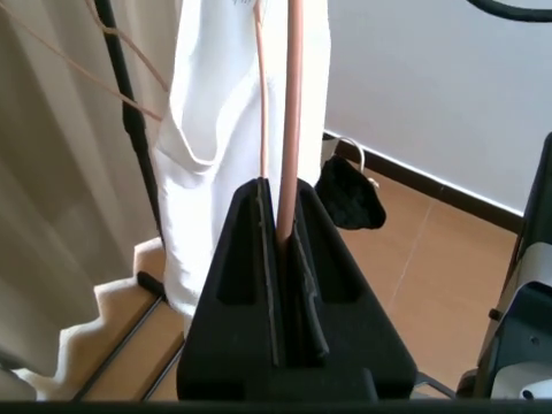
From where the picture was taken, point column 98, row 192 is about 37.4 inches away.
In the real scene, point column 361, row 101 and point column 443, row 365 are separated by 38.8 inches, point to point.
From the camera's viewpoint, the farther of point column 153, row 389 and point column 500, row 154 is point column 500, row 154.
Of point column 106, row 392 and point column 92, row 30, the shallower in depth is point column 92, row 30.
